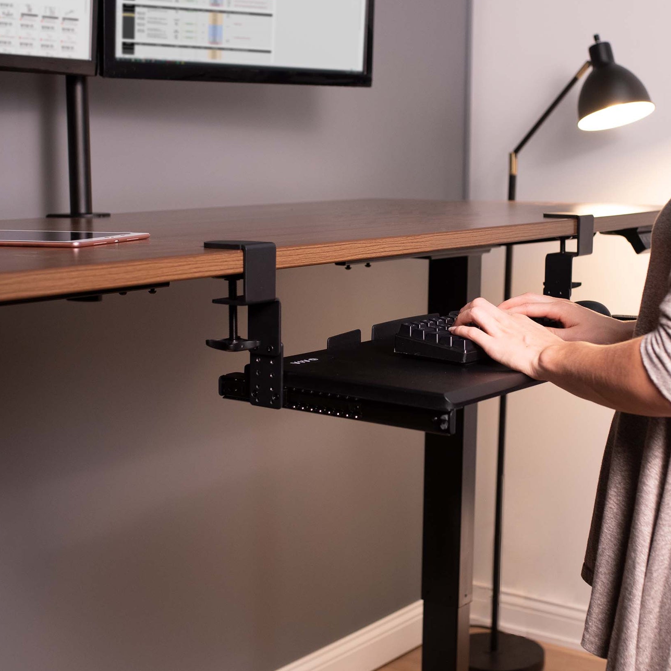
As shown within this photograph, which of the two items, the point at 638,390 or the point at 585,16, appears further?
the point at 585,16

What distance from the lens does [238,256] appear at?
939 millimetres

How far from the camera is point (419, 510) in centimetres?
294

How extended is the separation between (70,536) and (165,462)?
27 cm

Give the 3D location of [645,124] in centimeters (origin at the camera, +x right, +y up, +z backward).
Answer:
(84, 57, -258)

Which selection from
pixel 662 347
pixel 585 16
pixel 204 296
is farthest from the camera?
pixel 585 16

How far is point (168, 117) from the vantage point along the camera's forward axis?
2.02 m

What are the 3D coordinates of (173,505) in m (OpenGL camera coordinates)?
(-0.36, -0.38, -2.11)

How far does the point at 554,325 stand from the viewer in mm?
1405

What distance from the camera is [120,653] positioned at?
202cm

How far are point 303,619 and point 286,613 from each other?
0.08 m

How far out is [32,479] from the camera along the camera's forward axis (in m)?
1.81

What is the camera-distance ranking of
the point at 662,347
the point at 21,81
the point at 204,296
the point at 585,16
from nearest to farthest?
the point at 662,347, the point at 21,81, the point at 204,296, the point at 585,16

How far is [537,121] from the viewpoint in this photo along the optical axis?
2652 mm

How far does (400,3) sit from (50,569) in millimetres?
1705

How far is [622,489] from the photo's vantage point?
125 cm

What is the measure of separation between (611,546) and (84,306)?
3.63ft

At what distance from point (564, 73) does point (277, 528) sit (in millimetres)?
1501

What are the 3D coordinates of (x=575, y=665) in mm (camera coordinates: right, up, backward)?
(702, -966, -2779)

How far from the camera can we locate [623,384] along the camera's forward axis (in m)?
1.06

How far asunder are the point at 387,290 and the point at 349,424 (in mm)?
390

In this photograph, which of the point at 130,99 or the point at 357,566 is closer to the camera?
the point at 130,99

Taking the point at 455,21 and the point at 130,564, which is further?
the point at 455,21
